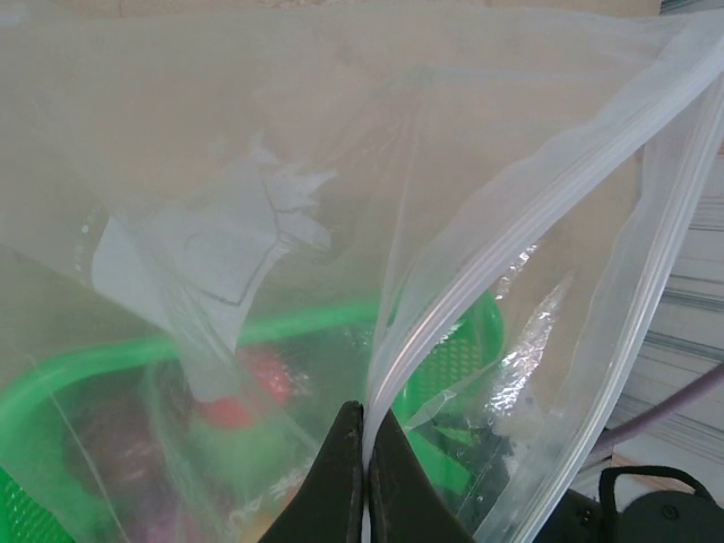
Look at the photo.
Q1. how far apart the spot at pixel x=180, y=179 and the zip-top bag located at x=226, y=170
Give it in centimetres. Round it. Answer in JSON.
A1. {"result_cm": 4}

Q2. How far into the scene is the zip-top bag located at x=226, y=170, counting from the camera (centimetres)? Round it. Answer in JSON.
A2. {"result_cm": 34}

Q3. At what distance from the camera does the spot at pixel x=94, y=225 appear (centimetres)? Round it. Answer in JSON.
A3. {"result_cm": 30}

Q4. how far away is the spot at pixel x=180, y=179 from the camera in this shot
Give it in centimetres. Round it. Answer in JSON.
A4. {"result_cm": 32}

Q5. Camera distance of the spot at pixel x=321, y=226 (centimetres)? Round it. Answer in JSON.
A5. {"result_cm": 39}

